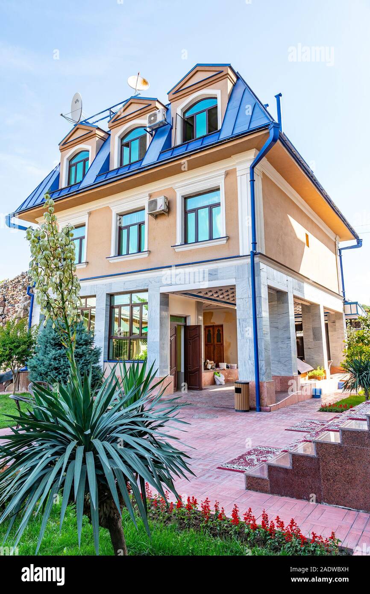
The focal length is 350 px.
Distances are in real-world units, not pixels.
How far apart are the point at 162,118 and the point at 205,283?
6.19 meters

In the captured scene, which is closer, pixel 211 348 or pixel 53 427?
pixel 53 427

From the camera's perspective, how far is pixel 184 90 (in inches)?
460

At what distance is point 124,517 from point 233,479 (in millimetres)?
1720

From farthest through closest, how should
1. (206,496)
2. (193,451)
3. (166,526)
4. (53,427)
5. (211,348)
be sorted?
(211,348) → (193,451) → (206,496) → (166,526) → (53,427)

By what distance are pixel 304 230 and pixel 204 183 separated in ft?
18.2

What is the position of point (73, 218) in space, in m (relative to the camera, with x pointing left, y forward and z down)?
(4.68, 14.53, -3.31)

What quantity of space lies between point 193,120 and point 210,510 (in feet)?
38.2

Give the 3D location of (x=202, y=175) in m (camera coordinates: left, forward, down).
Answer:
(-0.57, 11.12, -3.91)

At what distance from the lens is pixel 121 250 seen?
13188 millimetres

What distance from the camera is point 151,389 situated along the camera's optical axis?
105 inches

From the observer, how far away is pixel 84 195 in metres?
13.4

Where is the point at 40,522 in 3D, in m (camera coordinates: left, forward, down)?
(1.41, 3.37, 2.20)

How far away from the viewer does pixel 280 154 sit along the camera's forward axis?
10.7 meters

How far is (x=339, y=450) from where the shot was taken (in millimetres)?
3600

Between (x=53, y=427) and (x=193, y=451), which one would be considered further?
(x=193, y=451)

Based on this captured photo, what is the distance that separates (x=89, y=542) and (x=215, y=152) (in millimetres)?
9888

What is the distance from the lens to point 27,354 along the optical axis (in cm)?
1310

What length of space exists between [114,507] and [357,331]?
11.3 meters

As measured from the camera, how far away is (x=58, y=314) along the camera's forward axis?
8.29 feet

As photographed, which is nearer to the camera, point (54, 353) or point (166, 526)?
point (166, 526)

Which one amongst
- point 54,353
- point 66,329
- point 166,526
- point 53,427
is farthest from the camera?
point 54,353

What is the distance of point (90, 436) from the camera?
2.08m
